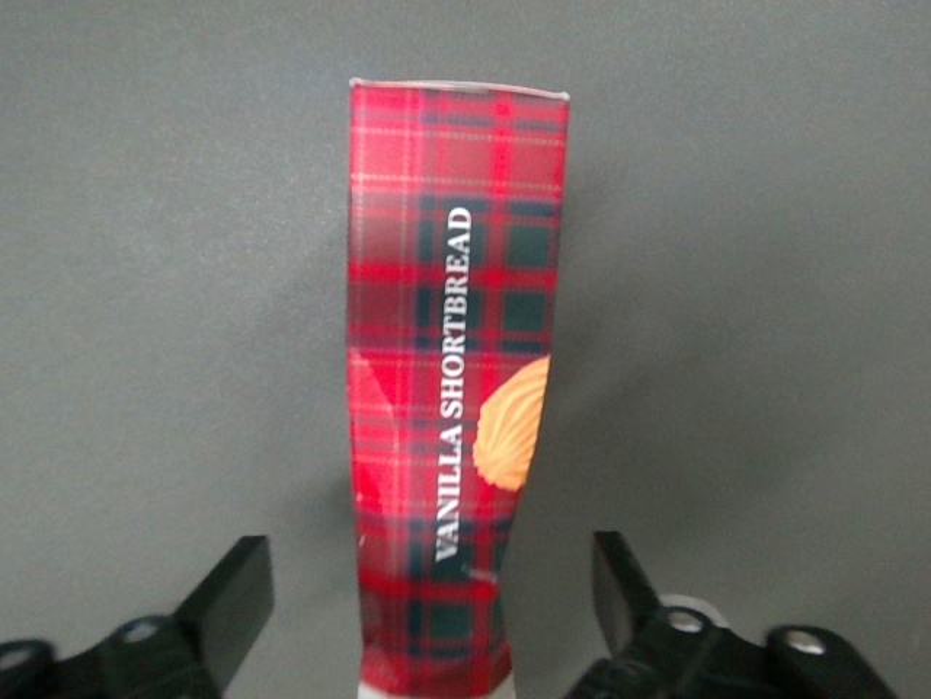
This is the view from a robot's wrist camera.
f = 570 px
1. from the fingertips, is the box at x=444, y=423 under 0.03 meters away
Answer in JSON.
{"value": false}
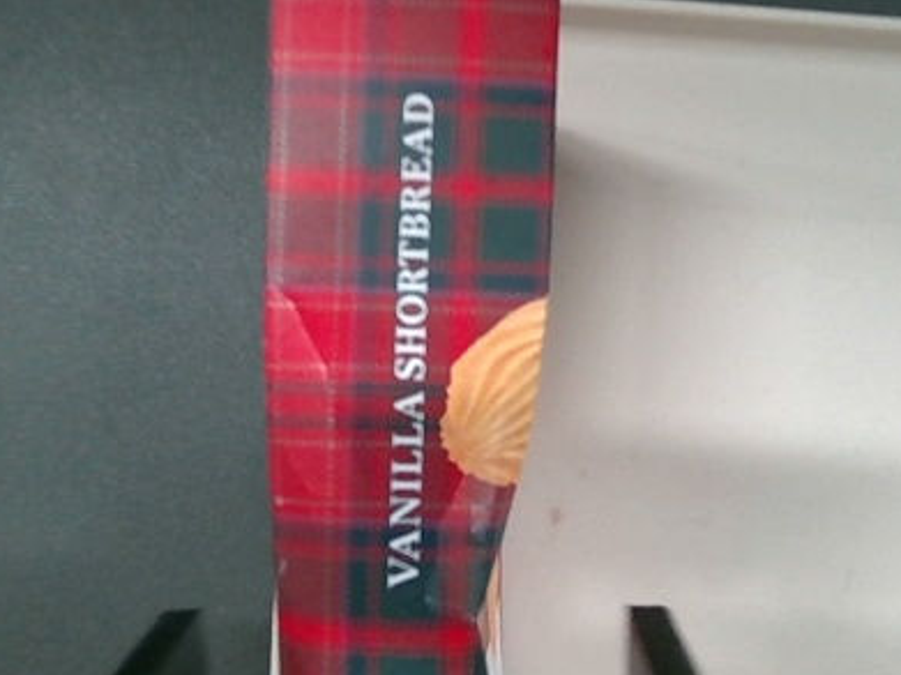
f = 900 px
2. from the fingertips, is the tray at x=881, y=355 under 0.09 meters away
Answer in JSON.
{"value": false}
